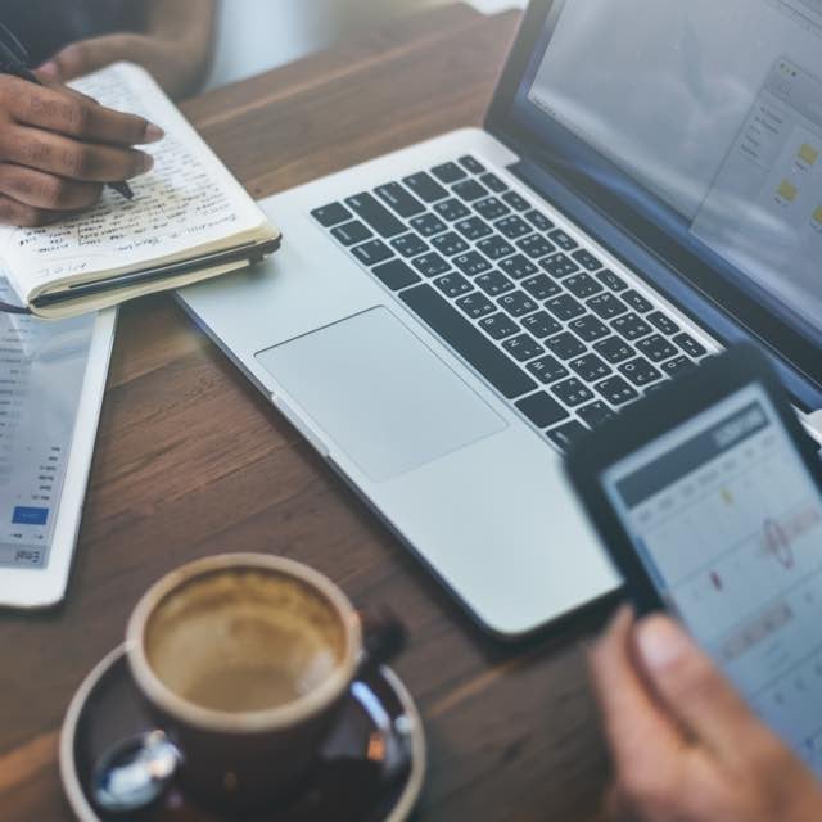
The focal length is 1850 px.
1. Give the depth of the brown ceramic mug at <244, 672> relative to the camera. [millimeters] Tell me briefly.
It's about 710 mm away.
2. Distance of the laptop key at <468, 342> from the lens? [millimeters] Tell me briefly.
Roughly 923 mm.
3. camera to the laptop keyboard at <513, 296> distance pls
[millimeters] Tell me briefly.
Around 951 mm.
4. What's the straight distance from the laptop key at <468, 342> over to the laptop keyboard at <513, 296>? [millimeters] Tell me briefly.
Straight line: 44 mm.
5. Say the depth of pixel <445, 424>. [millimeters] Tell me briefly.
Depth: 879 mm.
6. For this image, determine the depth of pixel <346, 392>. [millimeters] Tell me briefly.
The camera is 892 mm from pixel <346, 392>.
